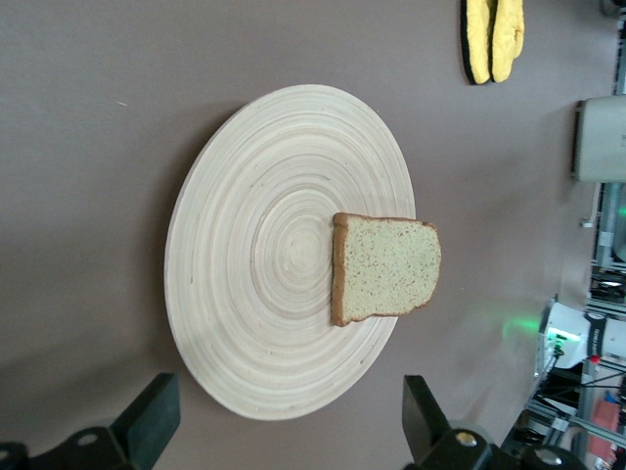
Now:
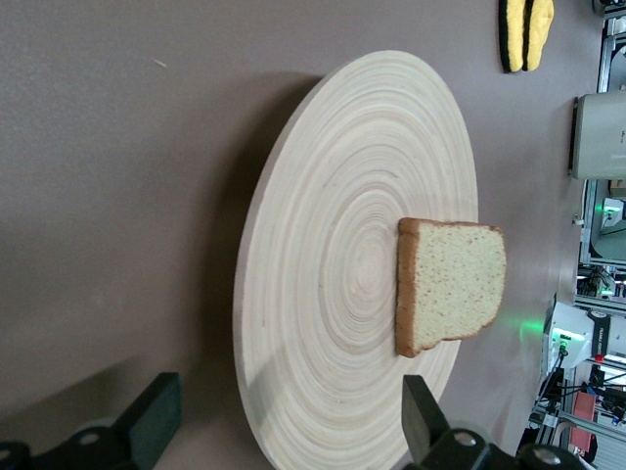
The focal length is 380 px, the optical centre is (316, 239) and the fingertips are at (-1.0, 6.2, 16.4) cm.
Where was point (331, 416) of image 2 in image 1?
[259, 361]
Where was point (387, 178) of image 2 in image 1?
[319, 180]
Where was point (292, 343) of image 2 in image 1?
[222, 302]
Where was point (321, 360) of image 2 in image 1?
[252, 318]
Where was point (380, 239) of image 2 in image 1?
[315, 229]
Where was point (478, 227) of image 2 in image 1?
[410, 222]
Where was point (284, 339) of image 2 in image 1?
[213, 296]
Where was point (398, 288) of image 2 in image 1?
[333, 270]
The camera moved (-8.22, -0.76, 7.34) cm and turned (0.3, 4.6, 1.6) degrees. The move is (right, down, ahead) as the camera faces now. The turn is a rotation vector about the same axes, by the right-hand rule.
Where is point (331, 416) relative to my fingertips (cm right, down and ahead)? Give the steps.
Same point in image 1: (259, 361)
Lens distortion: small
With the camera's turn undone = (259, 361) rotated by (-0.3, -4.6, -1.6) degrees = (231, 367)
Disparity in x = 231 − 331 = -100 px
Pixels from centre = 231 − 316 = -85 px
Depth = (focal length × move right − pixels from centre × move ahead) / disparity = (380 × (-8.22) − (-85) × 7.34) / (-100) = (-3123.6 − (-623.9)) / (-100) = -2499.7 / (-100) = 25.0 cm
Right of the camera = (x − centre x) × depth / focal length = (331 − 316) × 25.0 / 380 = 1.0 cm
Down from the camera = (y − centre y) × depth / focal length = (416 − 239) × 25.0 / 380 = 11.6 cm
From the fingertips = (right, down, depth) − fingertips = (1.0, 11.6, 25.0) − (-1.0, 6.2, 16.4) = (2.0, 5.4, 8.6) cm
Between the fingers? no
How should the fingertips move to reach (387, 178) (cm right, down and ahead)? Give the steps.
Same point in image 1: (319, 180)
Lens distortion: small
With the camera's turn undone = (319, 180) rotated by (-0.3, -4.6, -1.6) degrees = (287, 182)
Disparity in x = 287 − 387 = -100 px
Pixels from centre = 287 − 316 = -29 px
Depth = (focal length × move right − pixels from centre × move ahead) / disparity = (380 × (-8.22) − (-29) × 7.34) / (-100) = (-3123.6 − (-212.86)) / (-100) = -2910.74 / (-100) = 29.1 cm
Right of the camera = (x − centre x) × depth / focal length = (387 − 316) × 29.1 / 380 = 5.4 cm
Down from the camera = (y − centre y) × depth / focal length = (178 − 239) × 29.1 / 380 = -4.7 cm
From the fingertips = (right, down, depth) − fingertips = (5.4, -4.7, 29.1) − (-1.0, 6.2, 16.4) = (6.4, -10.9, 12.7) cm
Between the fingers? no
